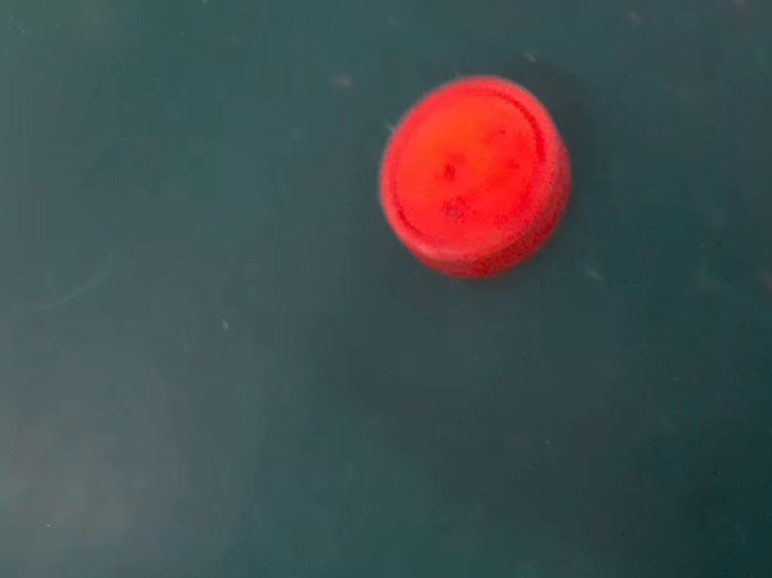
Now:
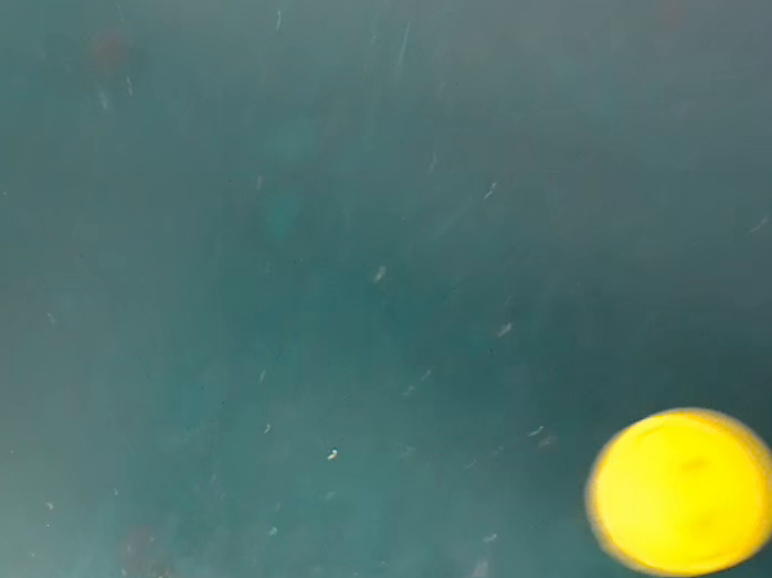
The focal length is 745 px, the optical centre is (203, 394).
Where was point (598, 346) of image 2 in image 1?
out of view
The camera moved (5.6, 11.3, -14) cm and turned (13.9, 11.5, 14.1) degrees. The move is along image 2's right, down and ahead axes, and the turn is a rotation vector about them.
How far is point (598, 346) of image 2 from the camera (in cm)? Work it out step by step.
In image 1: out of view, so can't triangulate
Depth by eye ≈ 21.3 cm
